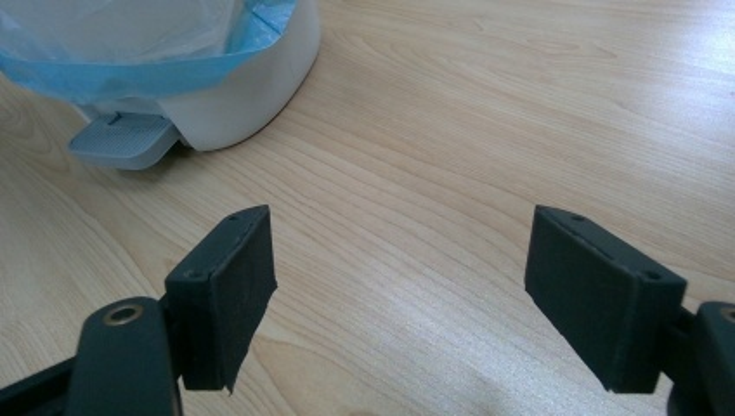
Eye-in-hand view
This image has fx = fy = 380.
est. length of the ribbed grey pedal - 3 in
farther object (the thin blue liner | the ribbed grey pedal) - the ribbed grey pedal
